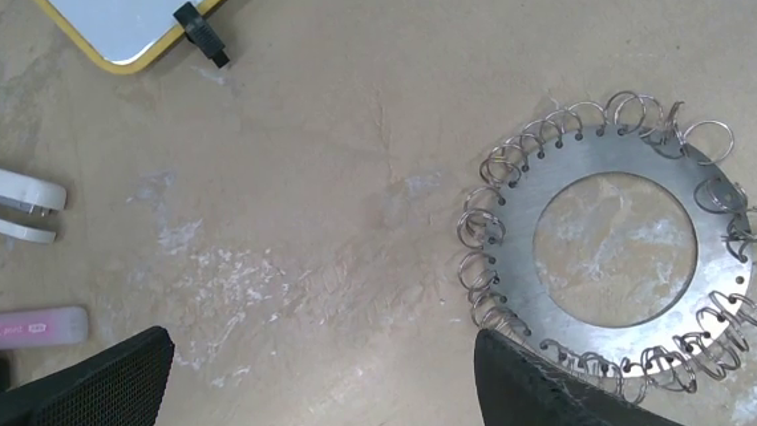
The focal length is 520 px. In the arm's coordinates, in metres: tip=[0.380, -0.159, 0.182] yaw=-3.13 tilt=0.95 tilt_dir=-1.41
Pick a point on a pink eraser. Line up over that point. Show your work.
Pink eraser: pixel (5, 328)
Spot straight below the gripper: (387, 326)
Offset right in the image ≈ -0.248 m
Offset up in the image ≈ -0.004 m
Image right, in the arm's axes = (cos(yaw), sin(yaw)) = (cos(-3.13), sin(-3.13)) = (-1.000, -0.012)
Image up, in the arm's axes = (-sin(yaw), cos(yaw)) = (0.012, -1.000)
Move = offset right · image right + offset up · image up = -0.248 · (-1.000, -0.012) + (-0.004) · (0.012, -1.000) = (0.248, 0.007) m
New position = tip + move = (0.380, -0.159) + (0.248, 0.007) = (0.628, -0.152) m
Distance to move = √(0.248² + 0.007²) = 0.248 m
Already lined up (within 0.02 m)? 0.248 ≥ 0.02, so no
